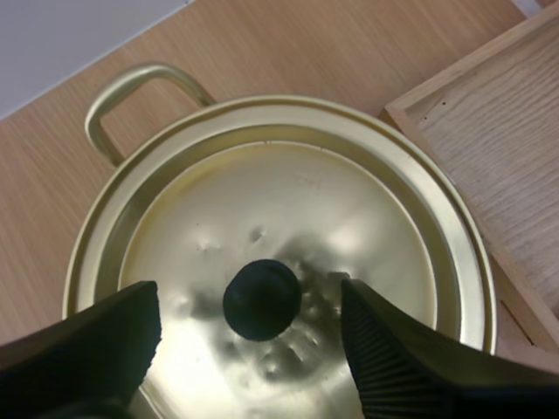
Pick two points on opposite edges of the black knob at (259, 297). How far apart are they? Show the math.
Real size ≈ 2.5 cm
Edge pixels: (236, 274), (288, 326)
Size in the image = sqrt((288 - 236)^2 + (326 - 274)^2) = 74 px
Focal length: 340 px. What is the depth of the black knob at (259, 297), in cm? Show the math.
Depth = focal length * real size / size in the image = 340 * 2.5 / 74 = 11.5 cm
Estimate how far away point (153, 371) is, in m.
0.139
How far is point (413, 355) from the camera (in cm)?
6.4
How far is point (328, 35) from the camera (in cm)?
23.1
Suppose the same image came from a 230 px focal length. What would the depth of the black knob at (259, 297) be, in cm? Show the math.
Depth = focal length * real size / size in the image = 230 * 2.5 / 74 = 7.8 cm
